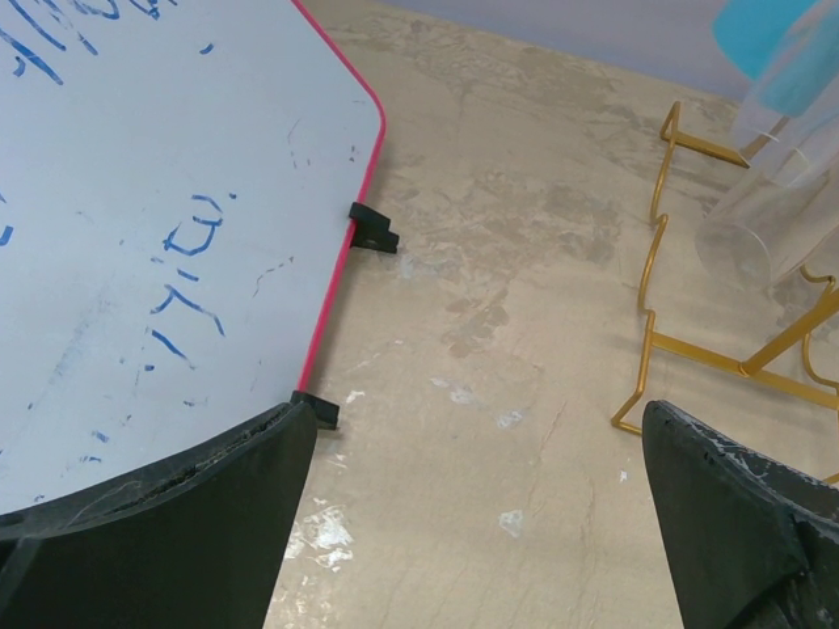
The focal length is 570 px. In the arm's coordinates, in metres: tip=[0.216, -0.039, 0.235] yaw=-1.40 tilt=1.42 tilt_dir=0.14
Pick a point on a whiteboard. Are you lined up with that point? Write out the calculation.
Whiteboard: pixel (138, 197)
Going straight down, the gripper lands at: (423, 569)
Gap right in the image ≈ -0.162 m
Gap up in the image ≈ 0.145 m
Image right, in the arm's axes = (cos(yaw), sin(yaw)) = (cos(-1.40), sin(-1.40)) = (0.170, -0.985)
Image up, in the arm's axes = (-sin(yaw), cos(yaw)) = (0.985, 0.170)
Move = gap right · image right + gap up · image up = -0.162 · (0.170, -0.985) + 0.145 · (0.985, 0.170) = (0.115, 0.184) m
Target = tip + move = (0.216, -0.039) + (0.115, 0.184) = (0.331, 0.145) m
Length of the move = √(0.115² + 0.184²) = 0.217 m
Lined up (within 0.02 m)? 0.217 ≥ 0.02, so no
